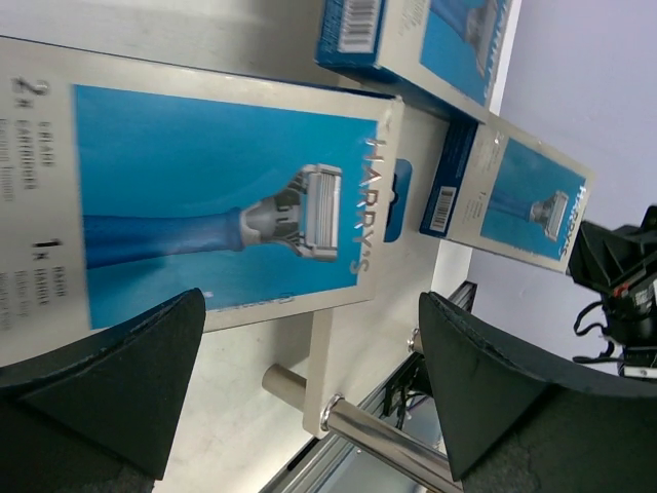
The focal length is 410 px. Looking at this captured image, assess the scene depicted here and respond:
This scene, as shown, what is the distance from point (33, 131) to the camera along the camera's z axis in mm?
124

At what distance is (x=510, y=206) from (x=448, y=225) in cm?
7.4

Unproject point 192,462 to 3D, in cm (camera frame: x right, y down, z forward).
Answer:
(-9.8, 15.4, 29.2)

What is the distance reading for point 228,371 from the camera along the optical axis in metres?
0.298

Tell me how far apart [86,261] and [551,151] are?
15.19 inches

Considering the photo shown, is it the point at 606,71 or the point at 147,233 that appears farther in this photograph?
the point at 606,71

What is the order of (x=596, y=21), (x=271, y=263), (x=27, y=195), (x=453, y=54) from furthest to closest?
(x=596, y=21) → (x=453, y=54) → (x=271, y=263) → (x=27, y=195)

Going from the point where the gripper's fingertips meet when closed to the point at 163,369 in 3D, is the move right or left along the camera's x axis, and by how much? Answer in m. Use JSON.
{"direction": "left", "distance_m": 0.040}

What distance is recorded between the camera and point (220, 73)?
15.2 centimetres

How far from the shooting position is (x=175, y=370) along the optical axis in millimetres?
120

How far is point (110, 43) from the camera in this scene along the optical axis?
0.572 ft

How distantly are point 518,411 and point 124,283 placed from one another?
0.141 meters

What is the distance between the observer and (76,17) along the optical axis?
6.38 inches

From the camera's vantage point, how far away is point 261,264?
19.0 cm

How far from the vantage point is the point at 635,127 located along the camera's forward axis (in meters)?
0.669

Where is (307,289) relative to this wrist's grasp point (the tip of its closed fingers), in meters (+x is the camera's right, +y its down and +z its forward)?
(-0.005, 0.002, 0.060)

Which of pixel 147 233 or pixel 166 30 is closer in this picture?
pixel 147 233

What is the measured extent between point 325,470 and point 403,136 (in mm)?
422

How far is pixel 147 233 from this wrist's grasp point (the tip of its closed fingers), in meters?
0.069

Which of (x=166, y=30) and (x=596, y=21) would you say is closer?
(x=166, y=30)

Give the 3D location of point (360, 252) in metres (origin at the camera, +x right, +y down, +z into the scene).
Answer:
(0.019, 0.001, 0.222)

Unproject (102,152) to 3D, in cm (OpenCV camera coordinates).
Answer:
(-7.7, -3.4, 13.7)

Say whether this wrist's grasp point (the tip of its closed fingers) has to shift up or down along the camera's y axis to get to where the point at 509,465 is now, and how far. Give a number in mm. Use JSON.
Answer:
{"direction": "down", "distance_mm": 24}

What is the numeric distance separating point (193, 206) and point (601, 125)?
2.556ft

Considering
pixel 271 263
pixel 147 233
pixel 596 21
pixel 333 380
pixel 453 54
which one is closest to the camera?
pixel 147 233

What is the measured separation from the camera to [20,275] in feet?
0.435

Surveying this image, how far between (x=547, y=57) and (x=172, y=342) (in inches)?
32.46
